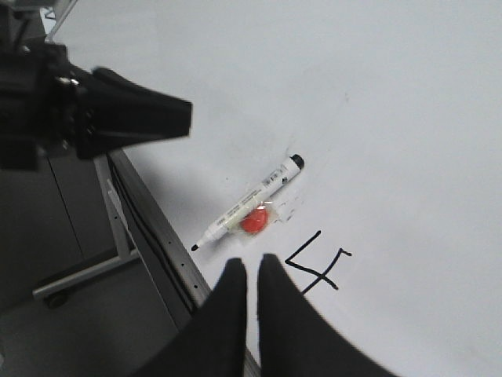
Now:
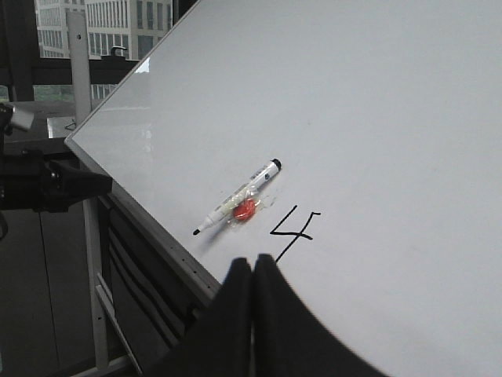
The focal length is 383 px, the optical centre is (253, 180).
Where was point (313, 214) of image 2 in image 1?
[341, 251]
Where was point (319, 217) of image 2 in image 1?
[349, 259]
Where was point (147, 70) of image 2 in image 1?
out of view
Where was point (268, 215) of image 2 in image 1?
[284, 234]
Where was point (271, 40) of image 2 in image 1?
out of view
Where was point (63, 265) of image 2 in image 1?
[72, 173]
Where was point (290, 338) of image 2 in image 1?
on the gripper
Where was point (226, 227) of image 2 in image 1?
[232, 234]
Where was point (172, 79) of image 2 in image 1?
out of view
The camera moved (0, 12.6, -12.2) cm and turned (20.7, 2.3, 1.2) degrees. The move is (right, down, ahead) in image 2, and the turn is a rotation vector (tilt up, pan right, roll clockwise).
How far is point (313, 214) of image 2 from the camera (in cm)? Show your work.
Same point in image 1: (341, 251)
Lens distortion: small
Without the rotation = (341, 251) rotated by (-20.7, -2.3, -1.2) degrees = (340, 408)
Parallax in y = 408 - 214 = 194 px
Pixels from centre = 408 - 180 = 228 px
Depth = (focal length * move down - pixels from centre * move ahead) / parallax = (383 * 12.6 - 228 * (-12.2)) / 194 = (4825.8 - (-2781.6)) / 194 = 7607.4 / 194 = 39.2 cm
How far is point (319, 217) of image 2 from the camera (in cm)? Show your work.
Same point in image 1: (349, 259)
Lens distortion: small
Without the rotation = (349, 259) rotated by (-20.7, -2.3, -1.2) degrees = (350, 418)
Parallax in y = 418 - 217 = 201 px
Pixels from centre = 418 - 180 = 238 px
Depth = (focal length * move down - pixels from centre * move ahead) / parallax = (383 * 12.6 - 238 * (-12.2)) / 201 = (4825.8 - (-2903.6)) / 201 = 7729.4 / 201 = 38.5 cm
